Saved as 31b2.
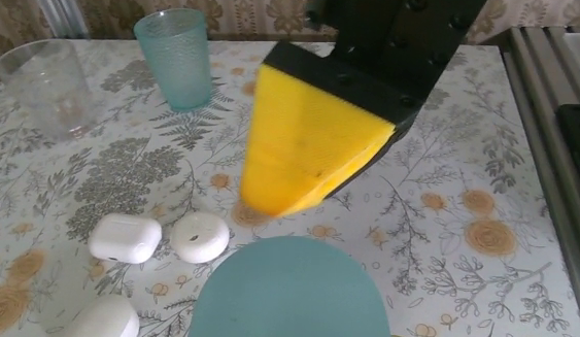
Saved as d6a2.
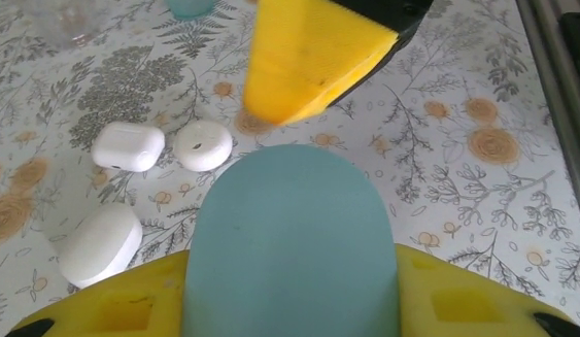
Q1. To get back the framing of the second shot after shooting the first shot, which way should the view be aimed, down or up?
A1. down

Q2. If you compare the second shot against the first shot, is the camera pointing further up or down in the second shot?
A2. down

